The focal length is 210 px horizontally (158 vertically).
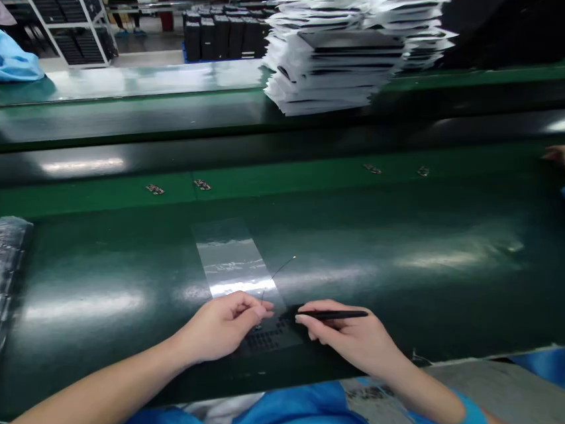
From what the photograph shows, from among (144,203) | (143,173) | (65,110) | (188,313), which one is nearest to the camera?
(188,313)

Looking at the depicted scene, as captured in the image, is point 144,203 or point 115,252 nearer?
point 115,252

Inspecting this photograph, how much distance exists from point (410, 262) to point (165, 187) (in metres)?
0.508

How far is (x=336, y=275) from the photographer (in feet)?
1.358

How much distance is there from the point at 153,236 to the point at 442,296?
1.652ft

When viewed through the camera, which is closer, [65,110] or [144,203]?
[144,203]

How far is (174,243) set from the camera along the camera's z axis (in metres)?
0.352

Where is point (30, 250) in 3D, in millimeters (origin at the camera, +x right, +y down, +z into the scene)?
(-441, 95, 248)

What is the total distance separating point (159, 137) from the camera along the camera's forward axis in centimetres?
55.5

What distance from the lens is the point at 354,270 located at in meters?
0.431

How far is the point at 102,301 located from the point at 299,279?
12.79 inches

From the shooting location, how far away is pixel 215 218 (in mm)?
411

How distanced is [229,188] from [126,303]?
1.165ft

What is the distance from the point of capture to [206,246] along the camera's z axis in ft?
1.207

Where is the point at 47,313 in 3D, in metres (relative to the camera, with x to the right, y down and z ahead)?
(-0.342, 0.210, 0.216)

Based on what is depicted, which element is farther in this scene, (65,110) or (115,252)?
(65,110)

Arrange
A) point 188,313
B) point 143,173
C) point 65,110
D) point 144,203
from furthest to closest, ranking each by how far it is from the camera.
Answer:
point 65,110 → point 143,173 → point 144,203 → point 188,313

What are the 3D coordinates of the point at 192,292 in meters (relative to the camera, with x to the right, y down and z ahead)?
(-0.137, 0.171, 0.311)

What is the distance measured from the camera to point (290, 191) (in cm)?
51.4

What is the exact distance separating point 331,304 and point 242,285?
0.405ft

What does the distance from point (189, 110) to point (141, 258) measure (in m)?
0.658

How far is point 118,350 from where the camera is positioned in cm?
23.1

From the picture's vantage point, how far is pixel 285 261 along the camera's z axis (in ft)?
1.310
